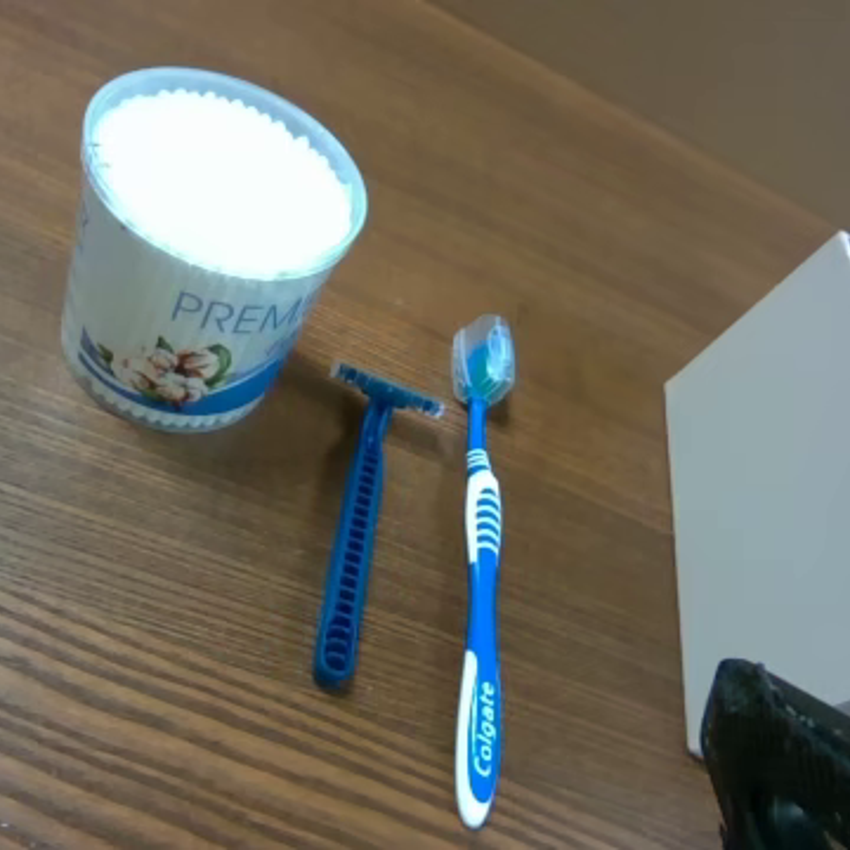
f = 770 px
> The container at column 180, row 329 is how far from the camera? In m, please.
0.213
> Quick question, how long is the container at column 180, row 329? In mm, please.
108
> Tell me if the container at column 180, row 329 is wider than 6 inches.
No.
